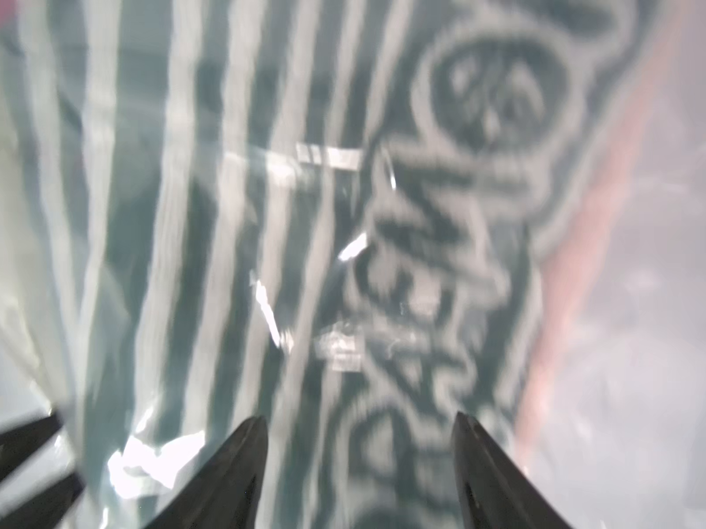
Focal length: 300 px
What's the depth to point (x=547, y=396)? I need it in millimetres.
Its depth is about 125 millimetres.

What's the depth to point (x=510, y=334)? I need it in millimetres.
Its depth is about 127 millimetres.

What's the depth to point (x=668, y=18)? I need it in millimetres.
Its depth is about 95 millimetres.

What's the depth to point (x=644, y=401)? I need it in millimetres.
Its depth is about 113 millimetres.

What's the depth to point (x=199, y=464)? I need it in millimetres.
Its depth is about 197 millimetres.

